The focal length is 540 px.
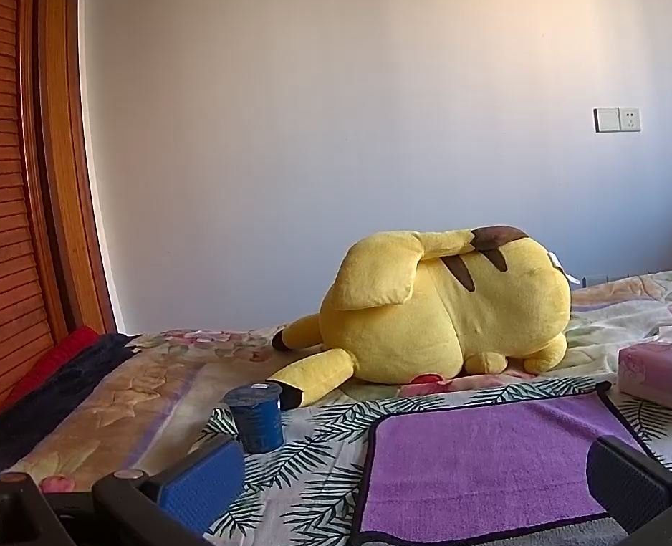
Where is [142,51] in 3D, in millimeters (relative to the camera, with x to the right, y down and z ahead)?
(-753, -836, 1810)

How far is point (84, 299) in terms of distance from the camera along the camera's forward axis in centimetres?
179.8

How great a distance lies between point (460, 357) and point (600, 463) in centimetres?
66.7

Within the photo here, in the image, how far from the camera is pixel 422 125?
1.731 meters

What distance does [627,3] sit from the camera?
1.531 meters

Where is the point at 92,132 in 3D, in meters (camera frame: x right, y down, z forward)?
(-0.968, -0.558, 1.896)

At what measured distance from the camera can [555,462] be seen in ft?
1.513

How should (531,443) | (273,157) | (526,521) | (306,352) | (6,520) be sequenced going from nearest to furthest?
(6,520) < (526,521) < (531,443) < (306,352) < (273,157)

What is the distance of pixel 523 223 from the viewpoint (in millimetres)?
1739

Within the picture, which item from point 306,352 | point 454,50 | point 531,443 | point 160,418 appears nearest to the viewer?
point 531,443

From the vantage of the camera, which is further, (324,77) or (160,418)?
(324,77)

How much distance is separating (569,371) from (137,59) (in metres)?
1.828

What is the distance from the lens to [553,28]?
1.599 metres

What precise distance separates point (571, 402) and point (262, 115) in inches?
59.43

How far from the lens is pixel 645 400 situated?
54.7 cm

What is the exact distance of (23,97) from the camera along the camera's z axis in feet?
2.758

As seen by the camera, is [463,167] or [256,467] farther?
[463,167]

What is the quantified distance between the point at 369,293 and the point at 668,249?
1473mm

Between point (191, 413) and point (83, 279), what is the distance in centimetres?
130.0

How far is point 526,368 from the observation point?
774 mm

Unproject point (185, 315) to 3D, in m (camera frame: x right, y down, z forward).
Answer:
(-0.577, 0.154, 1.983)

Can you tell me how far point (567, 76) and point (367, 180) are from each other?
785mm
